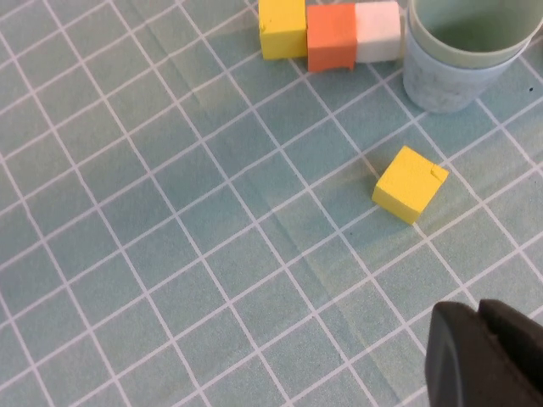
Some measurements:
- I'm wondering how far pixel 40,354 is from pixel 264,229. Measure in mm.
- Straight line: 186 millimeters.
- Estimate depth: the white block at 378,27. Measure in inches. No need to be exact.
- Looks like 15 inches.
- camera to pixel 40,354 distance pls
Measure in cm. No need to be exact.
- Looks like 38 centimeters.
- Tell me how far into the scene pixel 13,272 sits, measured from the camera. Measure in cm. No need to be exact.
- Its depth is about 40 centimeters.
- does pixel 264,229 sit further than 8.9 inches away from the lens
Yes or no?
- Yes
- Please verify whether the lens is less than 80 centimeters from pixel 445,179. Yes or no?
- Yes
